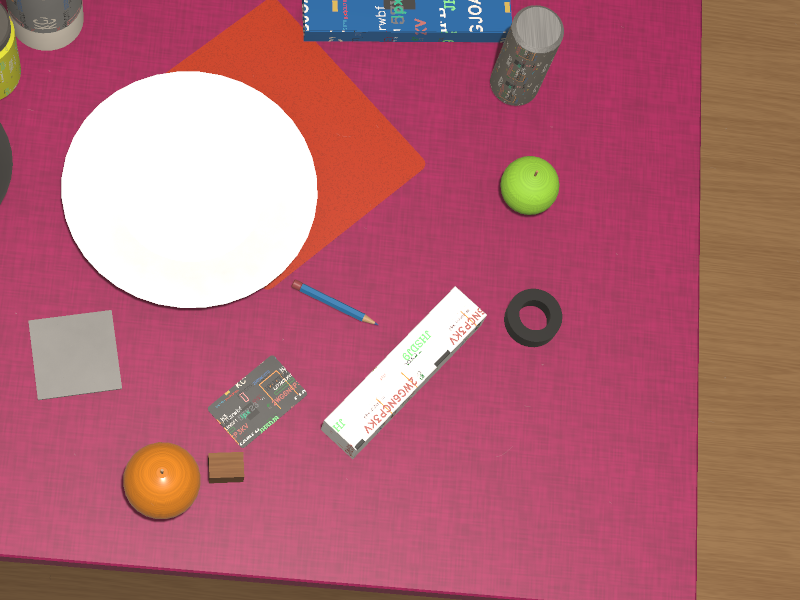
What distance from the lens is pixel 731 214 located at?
2.711 meters

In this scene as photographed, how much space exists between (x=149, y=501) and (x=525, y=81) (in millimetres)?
576

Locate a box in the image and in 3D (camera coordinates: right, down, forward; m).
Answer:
(403,372), at (0.003, 0.071, 1.758)

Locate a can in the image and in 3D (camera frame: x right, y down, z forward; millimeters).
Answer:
[526,55], at (126, -244, 1793)

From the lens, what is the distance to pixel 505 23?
191.0cm

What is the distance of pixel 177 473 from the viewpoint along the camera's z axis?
5.484 ft

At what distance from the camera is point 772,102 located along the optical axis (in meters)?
2.779

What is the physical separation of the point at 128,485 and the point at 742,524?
3.812 ft

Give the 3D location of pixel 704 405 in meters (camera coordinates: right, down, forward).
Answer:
(0.442, 0.153, 2.609)

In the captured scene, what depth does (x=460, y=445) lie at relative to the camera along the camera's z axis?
1.782 metres

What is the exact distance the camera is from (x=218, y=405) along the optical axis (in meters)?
1.763

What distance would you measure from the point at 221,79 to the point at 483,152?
0.283m

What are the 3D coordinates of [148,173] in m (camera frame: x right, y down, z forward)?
(-0.256, -0.129, 1.826)

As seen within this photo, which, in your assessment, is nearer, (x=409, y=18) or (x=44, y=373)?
(x=44, y=373)

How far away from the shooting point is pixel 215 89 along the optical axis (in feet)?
6.072

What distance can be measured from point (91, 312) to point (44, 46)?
290 mm

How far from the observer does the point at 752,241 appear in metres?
2.701

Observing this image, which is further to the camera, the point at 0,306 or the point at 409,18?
the point at 409,18
